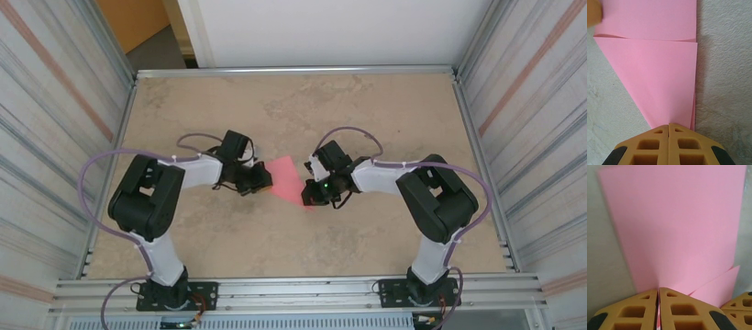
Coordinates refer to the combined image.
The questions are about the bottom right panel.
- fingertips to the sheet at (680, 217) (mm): 49
